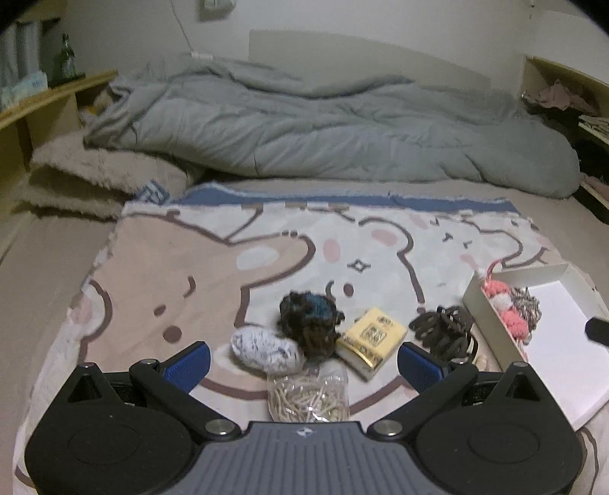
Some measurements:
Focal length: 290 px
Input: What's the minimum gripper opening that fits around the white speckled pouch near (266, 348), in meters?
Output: 0.042 m
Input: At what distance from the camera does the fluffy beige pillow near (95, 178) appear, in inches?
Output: 17.5 in
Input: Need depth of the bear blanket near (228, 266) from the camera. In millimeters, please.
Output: 410 mm
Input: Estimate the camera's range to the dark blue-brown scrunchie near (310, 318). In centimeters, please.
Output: 27.1 cm
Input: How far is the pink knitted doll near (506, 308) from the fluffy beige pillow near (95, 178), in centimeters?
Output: 76.7 cm
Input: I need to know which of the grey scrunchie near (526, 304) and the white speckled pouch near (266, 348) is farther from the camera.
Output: the grey scrunchie
